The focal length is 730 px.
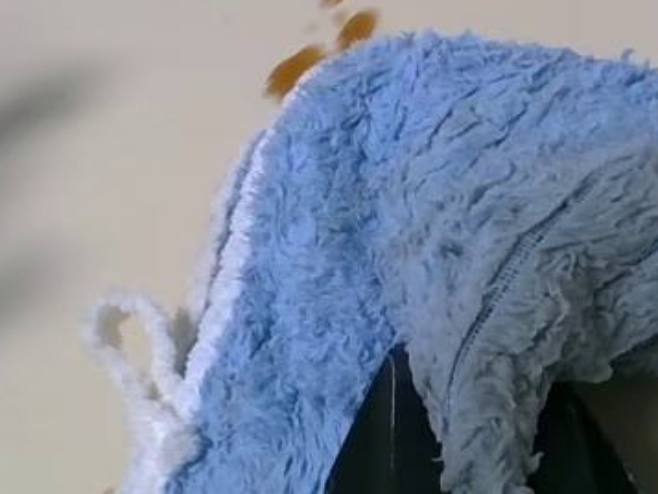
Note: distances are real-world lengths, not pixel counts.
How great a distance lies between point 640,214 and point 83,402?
6.49 inches

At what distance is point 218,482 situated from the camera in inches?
4.91

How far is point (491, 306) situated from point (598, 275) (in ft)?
0.056

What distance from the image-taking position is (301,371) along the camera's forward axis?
0.397 feet

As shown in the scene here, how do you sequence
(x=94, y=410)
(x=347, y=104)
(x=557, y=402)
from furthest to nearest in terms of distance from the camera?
(x=94, y=410) > (x=347, y=104) > (x=557, y=402)

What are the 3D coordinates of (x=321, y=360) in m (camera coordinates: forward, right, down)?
(0.119, -0.001, 0.019)

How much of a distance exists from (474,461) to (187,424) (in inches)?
2.64

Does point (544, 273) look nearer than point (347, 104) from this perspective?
Yes

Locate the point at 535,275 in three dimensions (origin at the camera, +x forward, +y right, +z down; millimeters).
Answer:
(94, 27, 4)

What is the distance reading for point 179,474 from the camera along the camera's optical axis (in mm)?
130

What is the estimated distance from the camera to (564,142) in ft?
0.352

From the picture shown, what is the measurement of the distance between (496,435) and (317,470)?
40mm

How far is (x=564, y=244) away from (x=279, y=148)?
0.200 ft

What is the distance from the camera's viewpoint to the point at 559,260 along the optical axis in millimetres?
95

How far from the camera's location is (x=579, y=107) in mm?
110

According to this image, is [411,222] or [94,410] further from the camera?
[94,410]

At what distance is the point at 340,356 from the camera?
0.383 feet

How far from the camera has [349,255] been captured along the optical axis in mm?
122

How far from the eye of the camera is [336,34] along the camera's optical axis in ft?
0.722

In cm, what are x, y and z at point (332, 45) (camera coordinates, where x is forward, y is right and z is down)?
(21.9, 0.2, -5.9)

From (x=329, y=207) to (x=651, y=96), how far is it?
5.5 centimetres

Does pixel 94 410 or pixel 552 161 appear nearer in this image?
pixel 552 161

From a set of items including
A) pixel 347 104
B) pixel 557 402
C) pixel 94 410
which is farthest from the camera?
pixel 94 410
